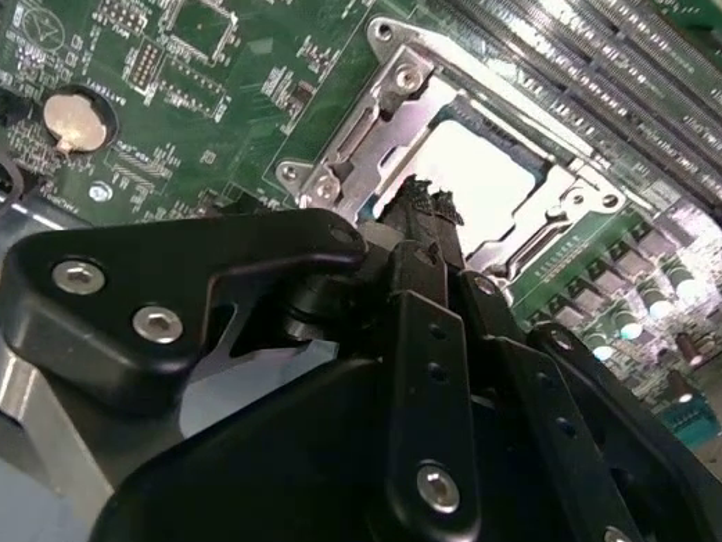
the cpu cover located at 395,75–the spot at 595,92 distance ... 2.4 inches
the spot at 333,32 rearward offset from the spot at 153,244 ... 2.9 inches
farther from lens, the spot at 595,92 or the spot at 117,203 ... the spot at 117,203
